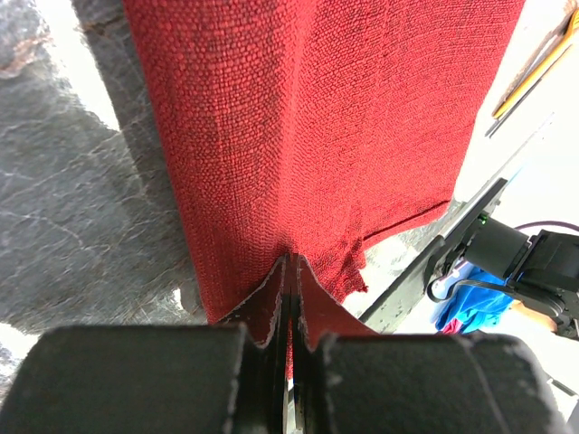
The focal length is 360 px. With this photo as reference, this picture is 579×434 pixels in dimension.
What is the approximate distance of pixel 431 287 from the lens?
1.306 ft

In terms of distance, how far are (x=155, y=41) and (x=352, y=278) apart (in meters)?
0.173

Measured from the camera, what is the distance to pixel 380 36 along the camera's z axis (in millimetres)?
115

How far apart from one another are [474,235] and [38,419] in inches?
18.23

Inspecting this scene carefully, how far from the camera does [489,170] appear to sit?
405 millimetres

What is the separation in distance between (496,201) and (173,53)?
513 millimetres

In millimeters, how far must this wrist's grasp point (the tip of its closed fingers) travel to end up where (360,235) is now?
58

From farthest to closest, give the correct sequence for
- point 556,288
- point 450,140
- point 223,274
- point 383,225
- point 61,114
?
point 556,288
point 383,225
point 450,140
point 223,274
point 61,114

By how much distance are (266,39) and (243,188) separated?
0.126 ft

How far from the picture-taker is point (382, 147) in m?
0.156

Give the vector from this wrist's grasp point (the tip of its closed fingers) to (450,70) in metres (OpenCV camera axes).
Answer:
(0.068, -0.082, 0.000)

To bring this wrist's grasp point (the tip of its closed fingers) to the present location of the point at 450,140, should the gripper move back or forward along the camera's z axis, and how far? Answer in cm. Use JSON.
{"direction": "forward", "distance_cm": 3.4}

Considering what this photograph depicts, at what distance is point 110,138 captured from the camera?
76 millimetres

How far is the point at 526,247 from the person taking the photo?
0.405 m

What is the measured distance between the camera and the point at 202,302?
128mm

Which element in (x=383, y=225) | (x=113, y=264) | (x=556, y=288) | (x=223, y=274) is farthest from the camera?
(x=556, y=288)

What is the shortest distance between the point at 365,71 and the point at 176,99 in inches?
2.80

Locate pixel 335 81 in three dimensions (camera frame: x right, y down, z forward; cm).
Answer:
(1.3, -4.4, 11.3)

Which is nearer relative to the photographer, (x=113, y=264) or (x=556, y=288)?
(x=113, y=264)

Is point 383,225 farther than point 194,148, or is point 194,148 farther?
point 383,225

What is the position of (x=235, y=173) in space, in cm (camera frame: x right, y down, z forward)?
(-1.6, -1.2, 9.4)

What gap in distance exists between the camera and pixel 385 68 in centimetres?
12.6

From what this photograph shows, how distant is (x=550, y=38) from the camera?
0.314 m

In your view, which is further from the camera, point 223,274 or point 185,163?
point 223,274

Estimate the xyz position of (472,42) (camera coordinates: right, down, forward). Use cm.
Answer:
(7.3, -7.2, 14.4)

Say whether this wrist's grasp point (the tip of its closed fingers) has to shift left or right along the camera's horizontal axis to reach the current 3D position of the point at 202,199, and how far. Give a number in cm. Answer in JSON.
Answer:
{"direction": "left", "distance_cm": 2.3}

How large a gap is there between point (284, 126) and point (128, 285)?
6.2 cm
